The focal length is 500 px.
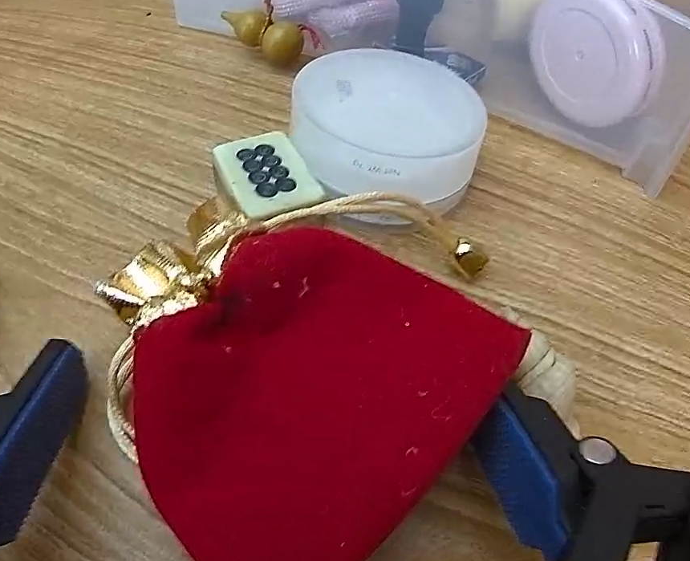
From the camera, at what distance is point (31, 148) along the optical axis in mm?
161

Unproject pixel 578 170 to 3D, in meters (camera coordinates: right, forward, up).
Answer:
(0.098, 0.187, 0.042)

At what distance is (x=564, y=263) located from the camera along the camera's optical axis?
0.156 m

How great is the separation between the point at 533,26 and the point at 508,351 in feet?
0.425

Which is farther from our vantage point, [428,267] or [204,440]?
[428,267]

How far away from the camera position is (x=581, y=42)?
0.154 m

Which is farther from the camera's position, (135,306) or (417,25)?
(417,25)

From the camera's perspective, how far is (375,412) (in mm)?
94

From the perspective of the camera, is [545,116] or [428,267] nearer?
[428,267]

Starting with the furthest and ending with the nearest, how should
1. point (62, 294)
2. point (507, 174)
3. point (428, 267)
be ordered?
1. point (507, 174)
2. point (428, 267)
3. point (62, 294)

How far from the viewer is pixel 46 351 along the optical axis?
9.4cm

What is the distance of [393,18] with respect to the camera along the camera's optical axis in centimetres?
18.1

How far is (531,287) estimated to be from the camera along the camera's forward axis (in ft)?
0.486

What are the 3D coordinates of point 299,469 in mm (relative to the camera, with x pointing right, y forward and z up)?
(-7, 89, -36)

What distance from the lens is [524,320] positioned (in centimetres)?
14.1

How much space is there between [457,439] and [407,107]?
102mm

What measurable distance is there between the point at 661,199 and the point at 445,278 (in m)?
0.120

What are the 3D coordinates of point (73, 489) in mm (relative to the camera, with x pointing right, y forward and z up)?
(-60, 96, -51)

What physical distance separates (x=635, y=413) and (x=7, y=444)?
15.4cm

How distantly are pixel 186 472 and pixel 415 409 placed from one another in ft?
0.150

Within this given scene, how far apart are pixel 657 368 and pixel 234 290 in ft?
0.428

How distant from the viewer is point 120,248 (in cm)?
13.9

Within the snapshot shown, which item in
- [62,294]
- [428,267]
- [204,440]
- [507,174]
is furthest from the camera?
[507,174]
